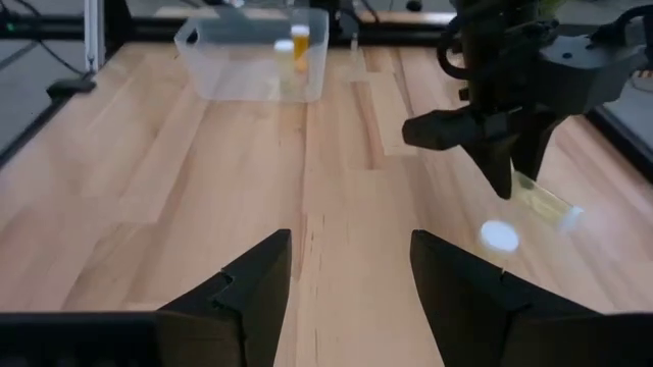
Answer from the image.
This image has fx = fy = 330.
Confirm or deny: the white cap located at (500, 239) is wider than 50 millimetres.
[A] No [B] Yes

A

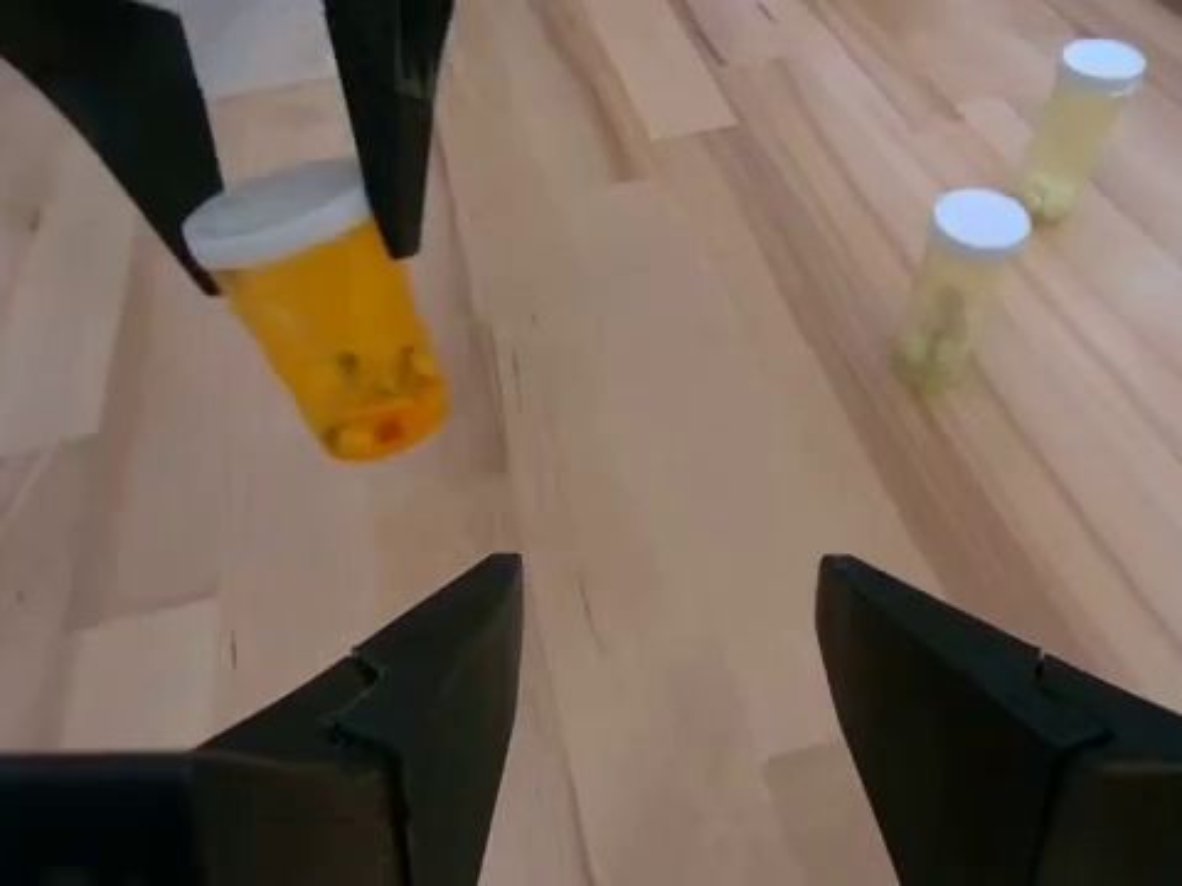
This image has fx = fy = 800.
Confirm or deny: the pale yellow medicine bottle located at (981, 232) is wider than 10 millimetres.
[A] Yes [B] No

A

